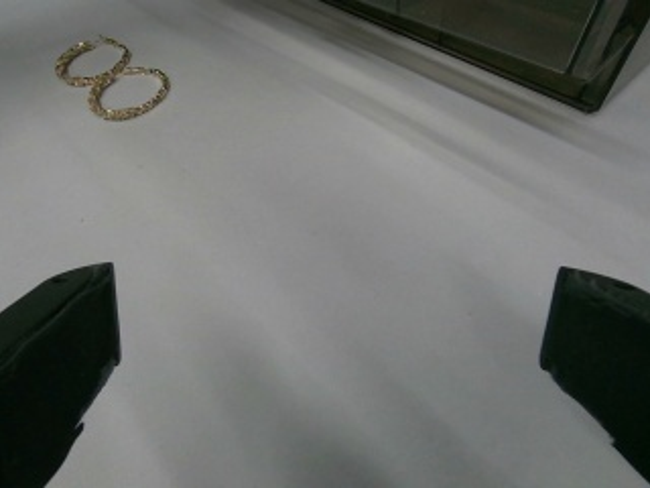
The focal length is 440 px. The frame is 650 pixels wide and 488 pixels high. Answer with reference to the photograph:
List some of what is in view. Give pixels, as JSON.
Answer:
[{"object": "hoops", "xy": [112, 80]}]

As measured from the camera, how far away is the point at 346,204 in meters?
0.179

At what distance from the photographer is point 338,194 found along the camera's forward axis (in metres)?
0.182

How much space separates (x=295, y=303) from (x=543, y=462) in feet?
0.278

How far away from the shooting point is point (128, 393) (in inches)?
5.51

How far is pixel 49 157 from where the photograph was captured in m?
0.207

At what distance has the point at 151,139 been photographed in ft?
0.687

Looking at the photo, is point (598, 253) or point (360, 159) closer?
point (598, 253)

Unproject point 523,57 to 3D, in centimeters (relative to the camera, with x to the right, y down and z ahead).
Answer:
(8.8, -8.3, 20.4)

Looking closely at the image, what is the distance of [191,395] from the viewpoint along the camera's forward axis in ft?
0.456

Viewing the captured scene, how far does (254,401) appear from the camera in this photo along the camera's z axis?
0.137m

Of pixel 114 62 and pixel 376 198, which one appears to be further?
pixel 114 62

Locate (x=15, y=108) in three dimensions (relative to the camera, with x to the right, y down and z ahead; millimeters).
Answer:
(-175, -77, 233)

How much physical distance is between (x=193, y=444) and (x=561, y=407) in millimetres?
108

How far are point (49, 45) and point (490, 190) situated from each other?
27.9 centimetres

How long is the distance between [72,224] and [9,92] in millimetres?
127

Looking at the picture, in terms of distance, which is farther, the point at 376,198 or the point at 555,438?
the point at 376,198

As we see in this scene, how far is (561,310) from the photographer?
0.077 m
